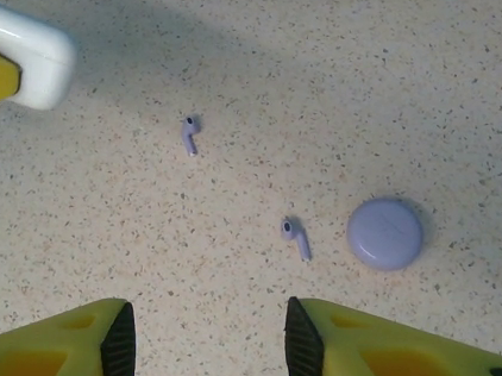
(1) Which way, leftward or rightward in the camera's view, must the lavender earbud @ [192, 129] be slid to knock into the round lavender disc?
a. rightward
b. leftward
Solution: a. rightward
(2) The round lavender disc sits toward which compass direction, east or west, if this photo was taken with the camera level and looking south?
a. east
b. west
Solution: b. west
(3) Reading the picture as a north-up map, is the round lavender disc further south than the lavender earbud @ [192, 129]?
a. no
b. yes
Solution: b. yes
